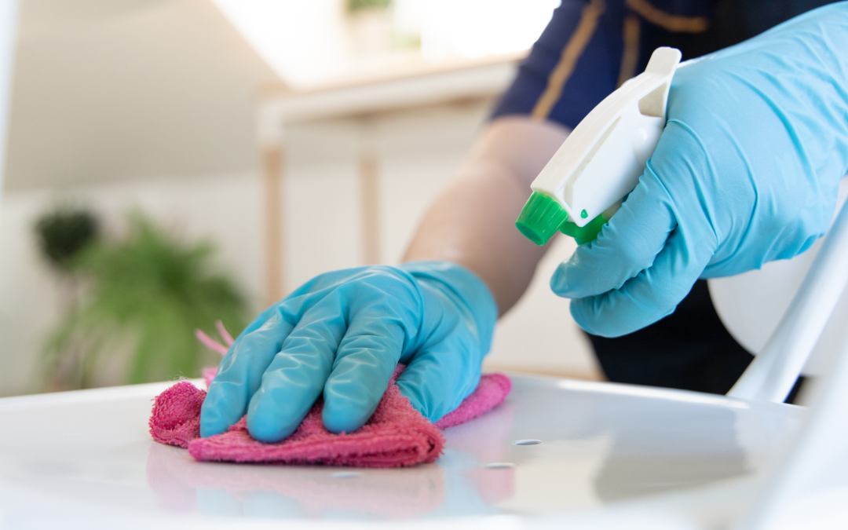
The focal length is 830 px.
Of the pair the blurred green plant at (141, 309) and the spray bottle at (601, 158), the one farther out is the blurred green plant.
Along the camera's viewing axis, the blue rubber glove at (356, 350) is 17.5 in out.
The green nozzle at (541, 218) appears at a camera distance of 16.5 in.
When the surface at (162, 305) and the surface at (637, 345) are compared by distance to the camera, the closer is the surface at (637, 345).
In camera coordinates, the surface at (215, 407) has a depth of 16.6 in.
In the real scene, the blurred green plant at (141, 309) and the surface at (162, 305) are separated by 2.1 in, point to point.
